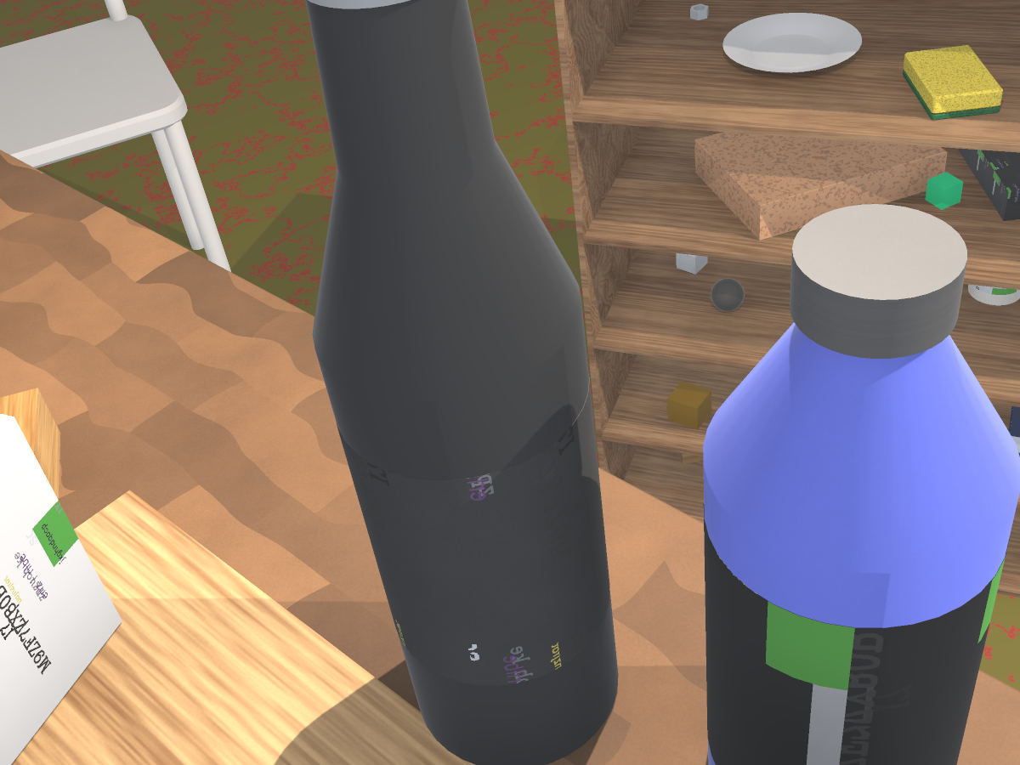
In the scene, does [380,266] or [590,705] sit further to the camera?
[590,705]

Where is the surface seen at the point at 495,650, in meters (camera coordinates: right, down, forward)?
(-0.003, 0.067, 0.290)

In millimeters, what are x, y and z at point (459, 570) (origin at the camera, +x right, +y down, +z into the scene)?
(-12, 44, 271)

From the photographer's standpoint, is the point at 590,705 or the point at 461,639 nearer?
the point at 461,639

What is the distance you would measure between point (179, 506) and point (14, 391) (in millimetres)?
115

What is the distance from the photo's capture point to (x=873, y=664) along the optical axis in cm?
23.7

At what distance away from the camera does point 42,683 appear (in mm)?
352

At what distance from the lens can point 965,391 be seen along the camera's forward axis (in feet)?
0.719

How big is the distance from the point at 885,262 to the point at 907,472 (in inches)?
1.54

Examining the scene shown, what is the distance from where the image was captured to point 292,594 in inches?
15.19

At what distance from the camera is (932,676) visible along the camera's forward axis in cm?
24.3

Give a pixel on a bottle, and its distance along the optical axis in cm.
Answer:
(855, 510), 21.7 cm

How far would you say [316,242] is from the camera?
87.29 inches

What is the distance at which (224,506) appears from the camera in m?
0.421

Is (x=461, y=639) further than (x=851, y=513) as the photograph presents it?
Yes

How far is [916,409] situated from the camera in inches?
8.38

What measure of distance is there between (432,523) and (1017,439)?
1269mm

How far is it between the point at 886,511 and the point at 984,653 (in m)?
1.282
